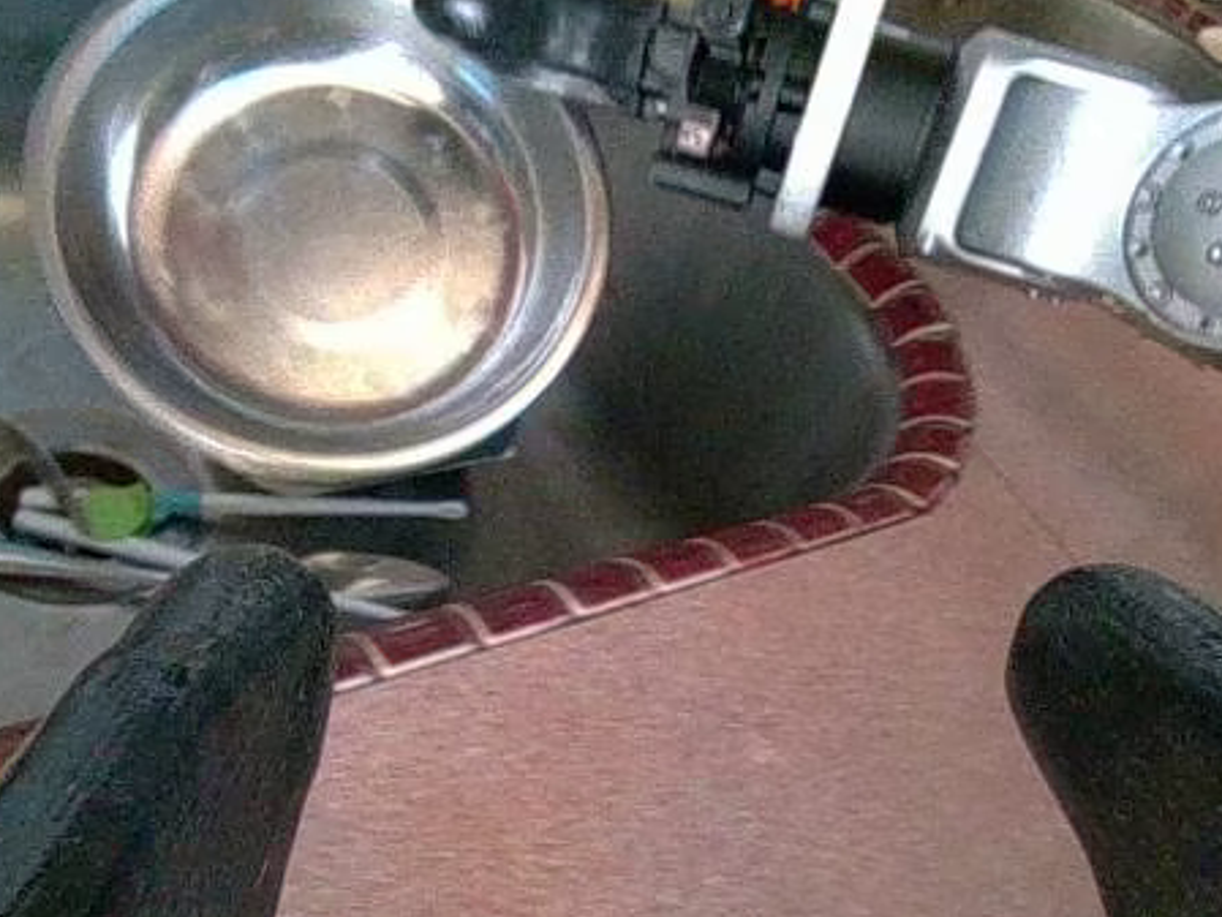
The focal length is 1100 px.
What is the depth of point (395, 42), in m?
0.29
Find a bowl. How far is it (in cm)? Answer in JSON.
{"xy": [322, 240], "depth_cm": 29.9}
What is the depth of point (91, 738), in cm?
6.7
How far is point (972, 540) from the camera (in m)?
0.25
